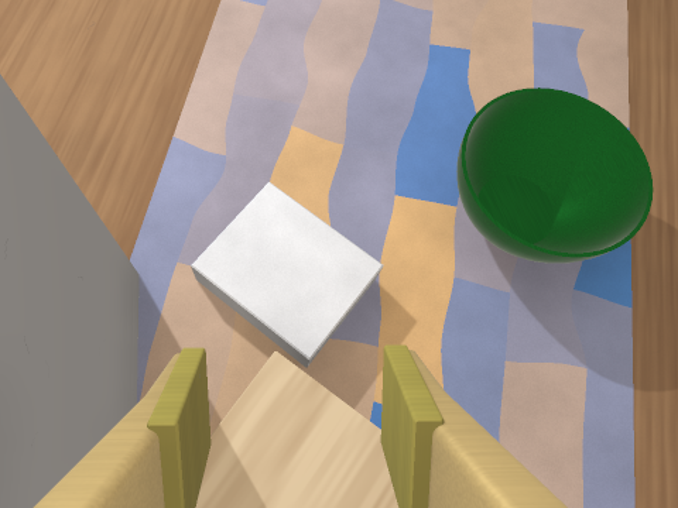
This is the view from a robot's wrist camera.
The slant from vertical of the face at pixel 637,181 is 8 degrees.
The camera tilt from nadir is 22 degrees.
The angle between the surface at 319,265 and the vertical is 90 degrees.
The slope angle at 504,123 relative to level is 68 degrees.
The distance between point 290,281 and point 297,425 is 68 mm.
